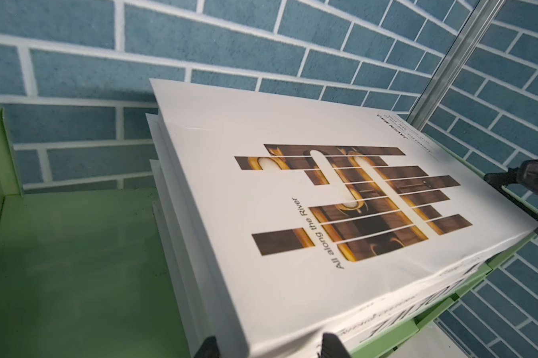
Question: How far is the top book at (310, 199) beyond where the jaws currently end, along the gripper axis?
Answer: About 7.1 cm.

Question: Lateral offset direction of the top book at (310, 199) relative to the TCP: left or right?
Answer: Right.

